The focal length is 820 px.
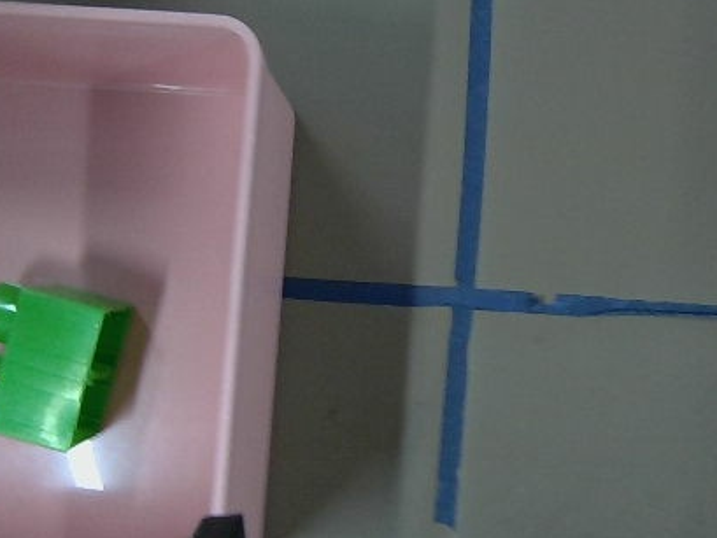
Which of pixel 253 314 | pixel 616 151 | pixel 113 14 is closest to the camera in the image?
pixel 113 14

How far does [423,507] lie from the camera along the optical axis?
375mm

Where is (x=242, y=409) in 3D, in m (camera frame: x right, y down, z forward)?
(-0.042, 0.051, 0.303)

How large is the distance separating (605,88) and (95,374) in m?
0.256

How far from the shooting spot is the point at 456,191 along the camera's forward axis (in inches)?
14.42

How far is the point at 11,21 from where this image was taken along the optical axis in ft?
0.965

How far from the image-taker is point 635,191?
0.356m

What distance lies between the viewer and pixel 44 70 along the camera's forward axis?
365mm

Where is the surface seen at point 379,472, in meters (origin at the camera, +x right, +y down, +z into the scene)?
(0.010, 0.093, 0.377)

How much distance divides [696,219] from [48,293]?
28.4 centimetres

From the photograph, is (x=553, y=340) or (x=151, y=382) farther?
(x=151, y=382)

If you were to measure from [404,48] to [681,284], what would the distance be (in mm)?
164

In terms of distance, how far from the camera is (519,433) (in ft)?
1.207

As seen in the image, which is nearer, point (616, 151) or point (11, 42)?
point (11, 42)

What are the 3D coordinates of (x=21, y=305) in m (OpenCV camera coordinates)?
(-0.141, 0.015, 0.359)

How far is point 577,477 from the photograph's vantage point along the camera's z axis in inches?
14.39

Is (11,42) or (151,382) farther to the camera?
(151,382)

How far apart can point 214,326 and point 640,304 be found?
0.194 meters

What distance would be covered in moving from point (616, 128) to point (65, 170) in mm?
252

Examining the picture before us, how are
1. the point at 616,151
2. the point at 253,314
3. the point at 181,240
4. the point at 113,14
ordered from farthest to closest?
the point at 181,240 > the point at 616,151 > the point at 253,314 > the point at 113,14

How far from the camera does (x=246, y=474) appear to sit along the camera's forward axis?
0.325m

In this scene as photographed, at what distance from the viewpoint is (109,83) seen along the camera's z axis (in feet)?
1.251

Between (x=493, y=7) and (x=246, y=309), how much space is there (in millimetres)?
179
